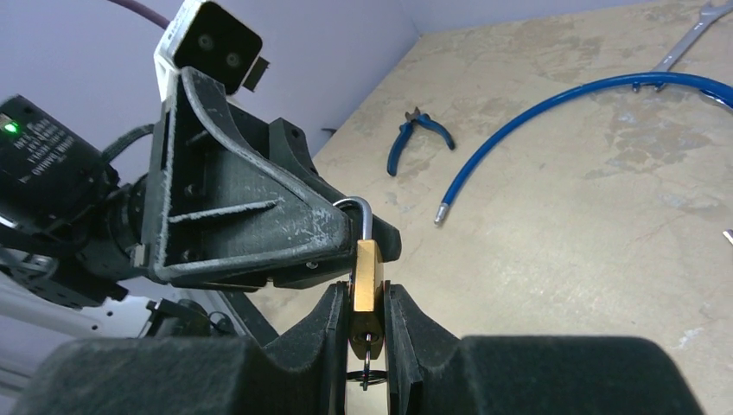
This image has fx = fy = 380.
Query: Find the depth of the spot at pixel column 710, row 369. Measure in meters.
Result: Its depth is about 0.269 meters.
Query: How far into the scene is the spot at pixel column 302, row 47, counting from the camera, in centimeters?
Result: It's 75.8 centimeters away.
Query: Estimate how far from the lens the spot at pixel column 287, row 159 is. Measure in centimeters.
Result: Around 20.7 centimeters.
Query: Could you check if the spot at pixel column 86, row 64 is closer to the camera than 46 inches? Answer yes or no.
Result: Yes
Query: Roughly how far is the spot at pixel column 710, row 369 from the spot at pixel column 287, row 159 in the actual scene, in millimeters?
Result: I get 331 millimeters.
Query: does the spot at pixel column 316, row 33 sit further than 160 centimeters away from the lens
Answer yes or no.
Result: No
